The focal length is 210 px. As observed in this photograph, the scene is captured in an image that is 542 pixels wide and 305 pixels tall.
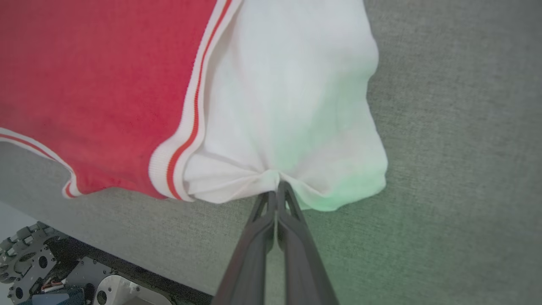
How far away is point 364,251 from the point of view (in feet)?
0.401

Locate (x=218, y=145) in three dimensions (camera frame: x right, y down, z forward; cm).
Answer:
(-3.0, -0.4, 12.4)

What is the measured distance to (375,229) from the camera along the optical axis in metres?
0.121

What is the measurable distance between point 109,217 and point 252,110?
0.136m

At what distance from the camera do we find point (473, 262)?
110 mm

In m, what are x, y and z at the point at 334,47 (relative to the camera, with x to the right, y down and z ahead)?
(0.033, -0.054, 0.107)

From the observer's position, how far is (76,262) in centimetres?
16.7

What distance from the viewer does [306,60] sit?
0.110 m

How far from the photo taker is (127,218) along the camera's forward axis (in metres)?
0.150

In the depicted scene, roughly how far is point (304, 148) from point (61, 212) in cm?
19.9

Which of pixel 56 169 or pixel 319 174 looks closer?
pixel 319 174

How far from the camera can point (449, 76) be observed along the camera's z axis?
11.0 centimetres

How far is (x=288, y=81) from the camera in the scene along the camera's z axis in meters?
0.113

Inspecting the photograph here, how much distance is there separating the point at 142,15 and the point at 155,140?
8.1 centimetres

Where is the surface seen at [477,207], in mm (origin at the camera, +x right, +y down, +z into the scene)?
(114, 30, 109)

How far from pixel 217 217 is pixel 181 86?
86mm

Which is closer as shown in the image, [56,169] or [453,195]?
[453,195]

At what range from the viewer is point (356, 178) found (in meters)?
0.111

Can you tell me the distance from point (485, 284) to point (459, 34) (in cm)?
14.0

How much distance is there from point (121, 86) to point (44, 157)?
0.099 metres
